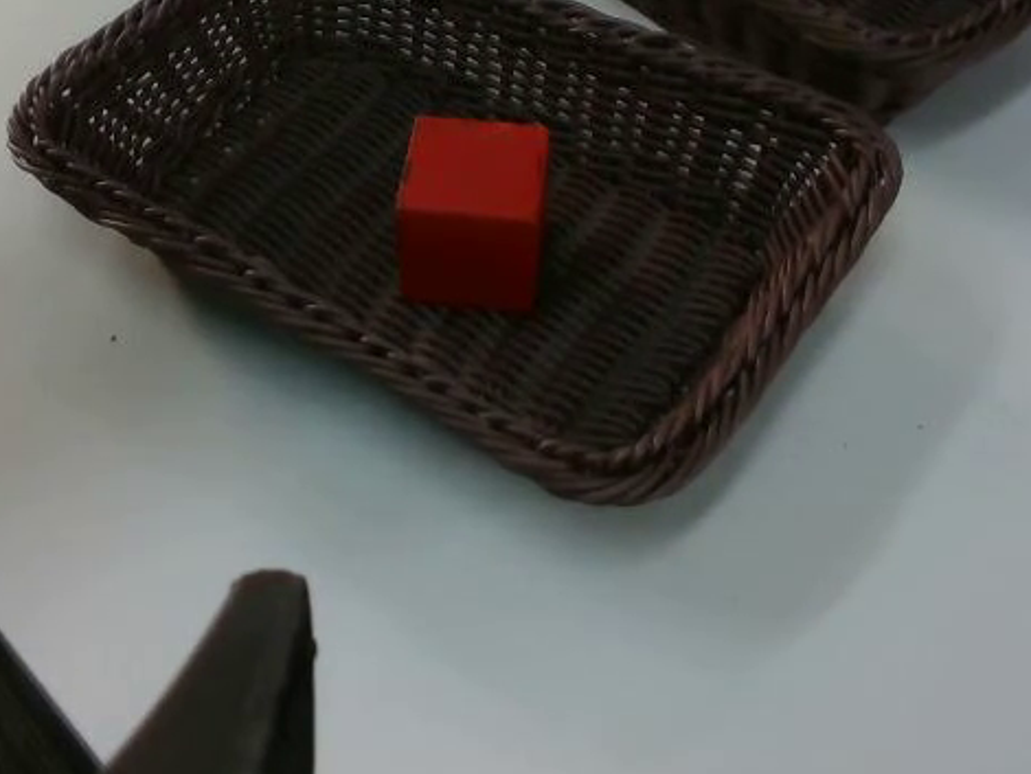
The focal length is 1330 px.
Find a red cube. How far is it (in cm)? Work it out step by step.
Position in the image: (472, 176)
Edge pixels: (463, 305), (477, 121)
Apparent span = √((477 - 463)² + (305 - 121)²) = 185 px
Actual span ≈ 6.7 cm
Distance = focal length × actual span / apparent span = 1330 × 6.7 / 185 = 48.2 cm
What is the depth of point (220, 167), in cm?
55.3
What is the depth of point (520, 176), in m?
0.468
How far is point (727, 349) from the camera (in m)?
0.434
